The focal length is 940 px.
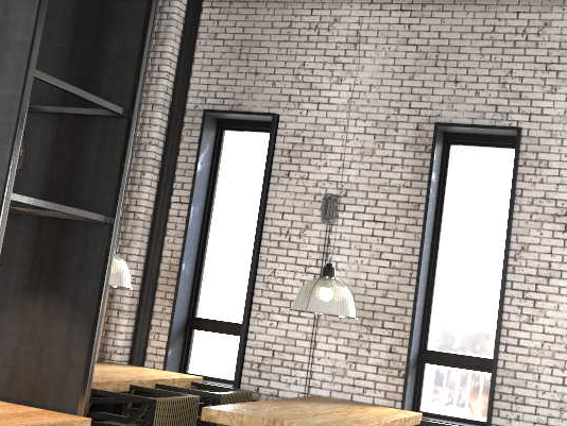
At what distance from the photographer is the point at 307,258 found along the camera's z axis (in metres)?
8.99

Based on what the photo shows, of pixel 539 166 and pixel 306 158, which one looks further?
pixel 306 158

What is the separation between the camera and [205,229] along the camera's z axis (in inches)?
383

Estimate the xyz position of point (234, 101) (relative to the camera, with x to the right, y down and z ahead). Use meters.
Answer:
(-0.50, -1.13, 9.53)

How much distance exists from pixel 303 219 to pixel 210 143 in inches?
54.2

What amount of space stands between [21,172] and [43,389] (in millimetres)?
1300

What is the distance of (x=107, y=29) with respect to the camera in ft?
18.9

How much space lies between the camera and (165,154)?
380 inches

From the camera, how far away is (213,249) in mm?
9718

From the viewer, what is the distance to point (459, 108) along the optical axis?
860cm

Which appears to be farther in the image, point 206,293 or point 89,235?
point 206,293

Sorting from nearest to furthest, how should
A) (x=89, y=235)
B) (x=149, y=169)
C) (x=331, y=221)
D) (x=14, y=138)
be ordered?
(x=14, y=138)
(x=89, y=235)
(x=331, y=221)
(x=149, y=169)

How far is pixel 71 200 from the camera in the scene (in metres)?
5.67

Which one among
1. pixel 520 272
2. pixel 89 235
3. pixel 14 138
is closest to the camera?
pixel 14 138

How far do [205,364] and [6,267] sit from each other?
4.07m

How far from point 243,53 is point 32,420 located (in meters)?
5.34

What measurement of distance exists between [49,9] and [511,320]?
4.65m

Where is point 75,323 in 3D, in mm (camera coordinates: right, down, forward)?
(-1181, 628, 5528)

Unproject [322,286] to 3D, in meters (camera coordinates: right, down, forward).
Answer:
(0.30, 0.55, 7.16)

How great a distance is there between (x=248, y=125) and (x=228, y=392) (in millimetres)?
2866

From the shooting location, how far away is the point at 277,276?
9074mm

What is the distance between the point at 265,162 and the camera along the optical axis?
9219mm
